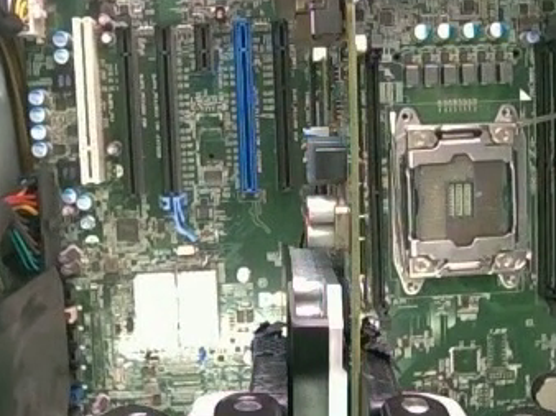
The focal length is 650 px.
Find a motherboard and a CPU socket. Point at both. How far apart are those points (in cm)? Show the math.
Motherboard: at (178, 99), depth ≈ 34.7 cm
CPU socket: at (459, 175), depth ≈ 35.5 cm
Difference across the image ≈ 15.8 cm
Depth difference = 35.5 − 34.7 = 0.8 cm
Total distance = √(difference across the image² + depth difference²) = √(15.8² + 0.8²) = 15.8 cm
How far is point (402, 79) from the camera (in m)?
0.352
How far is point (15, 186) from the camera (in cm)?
32.6
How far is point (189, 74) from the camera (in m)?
0.346
